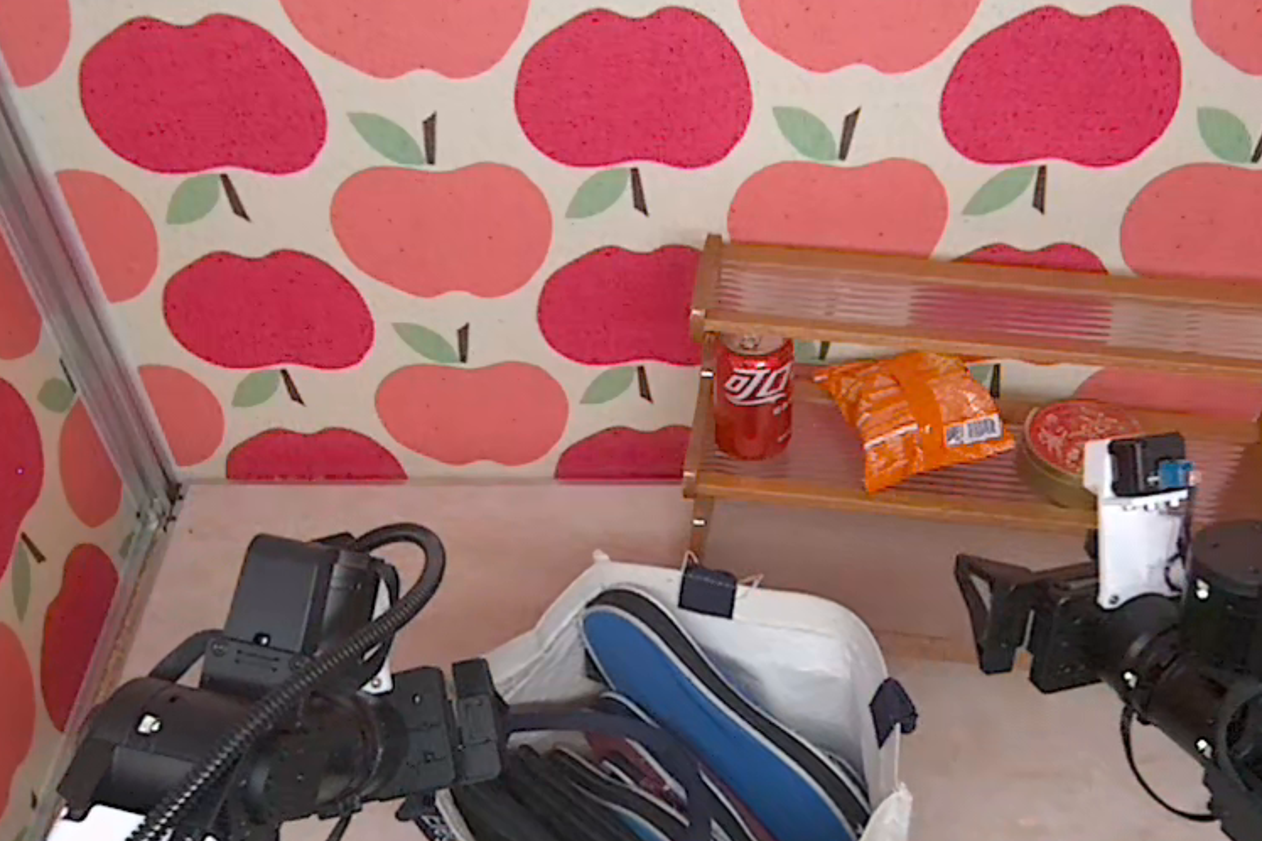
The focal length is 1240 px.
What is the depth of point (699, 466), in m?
1.007
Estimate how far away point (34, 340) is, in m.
1.073
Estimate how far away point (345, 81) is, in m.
0.959
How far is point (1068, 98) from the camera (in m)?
0.980
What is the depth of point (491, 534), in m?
1.199
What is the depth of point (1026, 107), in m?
0.989
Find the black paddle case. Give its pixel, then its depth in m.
(582, 838), 0.789 m
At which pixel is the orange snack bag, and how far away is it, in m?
(913, 416), 1.006 m
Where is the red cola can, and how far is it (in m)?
(753, 370), 0.960 m
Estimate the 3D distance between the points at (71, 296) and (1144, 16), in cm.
90.2
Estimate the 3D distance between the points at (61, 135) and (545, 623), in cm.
58.0
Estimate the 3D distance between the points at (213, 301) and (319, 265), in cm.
11.1
